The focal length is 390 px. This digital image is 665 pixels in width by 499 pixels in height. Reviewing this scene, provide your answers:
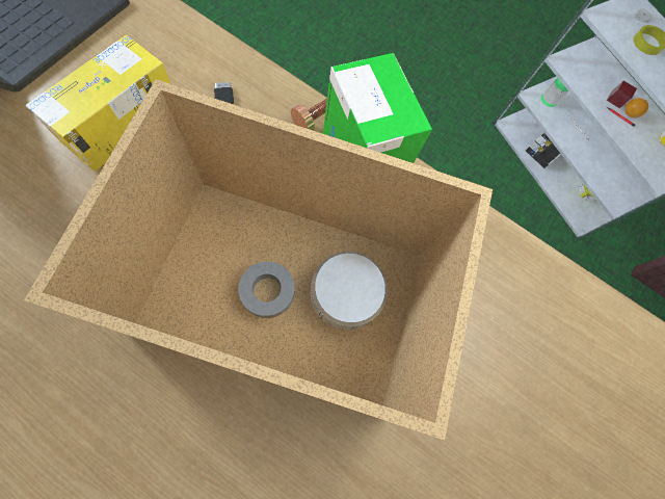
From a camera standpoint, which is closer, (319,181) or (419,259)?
(319,181)

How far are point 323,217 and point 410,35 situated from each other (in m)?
1.730

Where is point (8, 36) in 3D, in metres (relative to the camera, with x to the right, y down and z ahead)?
(-0.426, -0.280, 0.517)

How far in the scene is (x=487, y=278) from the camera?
488mm

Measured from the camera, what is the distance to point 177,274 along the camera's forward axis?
44.9 centimetres

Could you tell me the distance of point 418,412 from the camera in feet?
1.011

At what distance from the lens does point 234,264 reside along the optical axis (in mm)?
459

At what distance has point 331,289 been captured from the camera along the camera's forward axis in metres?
0.425

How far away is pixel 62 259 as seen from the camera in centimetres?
27.9

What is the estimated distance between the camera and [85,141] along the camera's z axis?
0.442 m

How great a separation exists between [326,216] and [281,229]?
6.0 cm

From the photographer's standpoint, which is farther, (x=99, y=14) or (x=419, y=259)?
(x=99, y=14)

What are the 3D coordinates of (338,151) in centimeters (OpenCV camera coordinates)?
(0.5, -8.3, 33.4)

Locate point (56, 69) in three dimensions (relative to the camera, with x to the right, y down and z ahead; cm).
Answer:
(-36.8, -24.0, 52.4)

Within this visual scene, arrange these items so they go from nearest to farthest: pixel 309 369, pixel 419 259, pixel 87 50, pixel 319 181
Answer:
1. pixel 319 181
2. pixel 309 369
3. pixel 419 259
4. pixel 87 50

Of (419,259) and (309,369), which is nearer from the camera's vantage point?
(309,369)

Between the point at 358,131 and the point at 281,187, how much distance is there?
12.1 cm

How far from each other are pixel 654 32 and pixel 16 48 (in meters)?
1.599

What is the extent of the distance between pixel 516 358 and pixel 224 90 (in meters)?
0.500

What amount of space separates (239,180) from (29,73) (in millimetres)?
325

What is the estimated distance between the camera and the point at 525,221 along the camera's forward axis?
159.1 centimetres

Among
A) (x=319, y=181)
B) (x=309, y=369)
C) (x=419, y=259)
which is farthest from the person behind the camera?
(x=419, y=259)

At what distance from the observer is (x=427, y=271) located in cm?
42.3
